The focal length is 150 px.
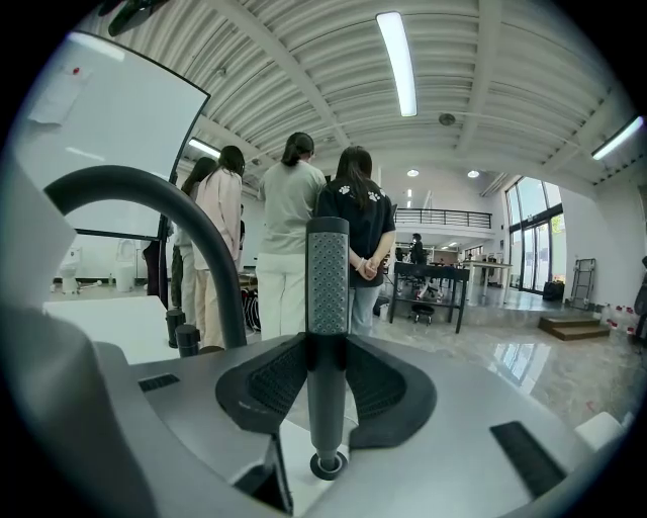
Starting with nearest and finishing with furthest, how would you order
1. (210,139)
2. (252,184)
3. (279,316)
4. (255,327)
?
(279,316) → (255,327) → (210,139) → (252,184)

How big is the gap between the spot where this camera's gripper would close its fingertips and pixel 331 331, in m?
0.015

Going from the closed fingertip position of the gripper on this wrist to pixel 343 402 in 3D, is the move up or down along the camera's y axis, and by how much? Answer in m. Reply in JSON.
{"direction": "down", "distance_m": 0.060}

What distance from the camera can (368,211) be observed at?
71.7 centimetres

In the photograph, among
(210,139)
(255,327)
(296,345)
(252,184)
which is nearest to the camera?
(296,345)

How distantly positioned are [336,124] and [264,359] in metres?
2.531

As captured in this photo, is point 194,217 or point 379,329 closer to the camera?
point 194,217

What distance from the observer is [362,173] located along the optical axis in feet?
2.507

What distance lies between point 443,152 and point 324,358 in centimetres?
323.0

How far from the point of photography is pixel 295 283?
791 mm

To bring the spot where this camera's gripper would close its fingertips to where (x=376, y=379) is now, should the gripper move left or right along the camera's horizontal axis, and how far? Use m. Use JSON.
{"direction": "right", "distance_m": 0.032}

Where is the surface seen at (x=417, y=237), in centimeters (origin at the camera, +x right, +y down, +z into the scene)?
(176.0, -46.5, 272.1)

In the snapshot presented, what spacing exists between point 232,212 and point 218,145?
2869 millimetres

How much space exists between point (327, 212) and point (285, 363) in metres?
0.705

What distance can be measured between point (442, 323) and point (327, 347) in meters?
2.606

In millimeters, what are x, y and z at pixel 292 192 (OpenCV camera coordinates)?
(-176, -348, 729)

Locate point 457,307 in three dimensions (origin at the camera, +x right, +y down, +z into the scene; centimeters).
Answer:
(171.8, 60.9, 160.5)

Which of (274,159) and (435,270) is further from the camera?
(274,159)

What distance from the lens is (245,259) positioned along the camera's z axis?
4150 millimetres

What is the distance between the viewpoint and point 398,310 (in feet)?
7.197

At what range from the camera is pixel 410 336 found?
154.9 cm

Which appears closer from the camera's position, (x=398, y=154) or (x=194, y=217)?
(x=194, y=217)

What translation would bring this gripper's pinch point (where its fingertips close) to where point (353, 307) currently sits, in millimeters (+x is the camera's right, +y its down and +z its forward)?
(156, 211, 738)

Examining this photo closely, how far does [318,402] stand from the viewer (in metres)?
0.092

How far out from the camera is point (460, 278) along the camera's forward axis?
1.523 m

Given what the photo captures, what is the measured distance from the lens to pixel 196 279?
89.6 centimetres

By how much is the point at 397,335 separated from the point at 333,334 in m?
1.902
